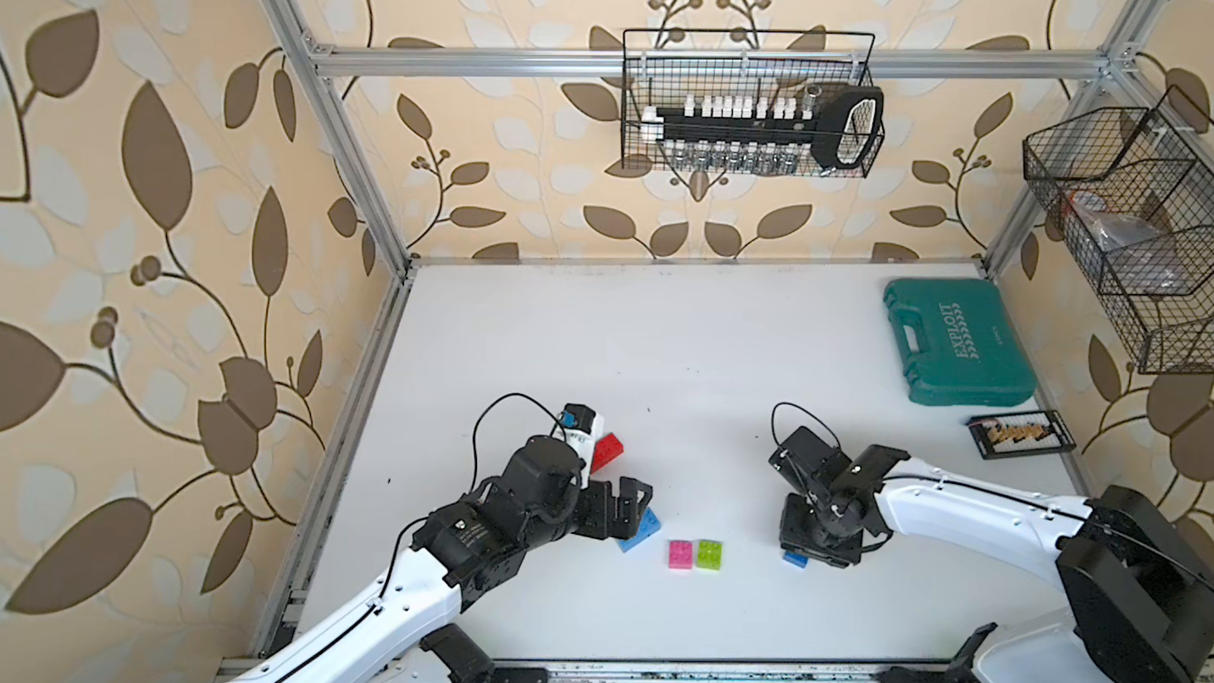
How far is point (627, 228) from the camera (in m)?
1.204
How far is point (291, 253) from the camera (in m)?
0.926
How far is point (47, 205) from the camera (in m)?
0.560
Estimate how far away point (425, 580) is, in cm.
52.4
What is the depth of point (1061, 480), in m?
0.947
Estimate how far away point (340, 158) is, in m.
1.049
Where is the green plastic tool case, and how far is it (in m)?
(958, 339), 1.044 m
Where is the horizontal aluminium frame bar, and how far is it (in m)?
(313, 64), 0.934 m
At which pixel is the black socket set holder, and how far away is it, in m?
(835, 126), 0.848 m
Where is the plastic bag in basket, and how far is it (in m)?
(1139, 255), 0.713 m
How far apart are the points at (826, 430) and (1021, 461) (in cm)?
36.4
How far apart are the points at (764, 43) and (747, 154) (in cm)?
18.0
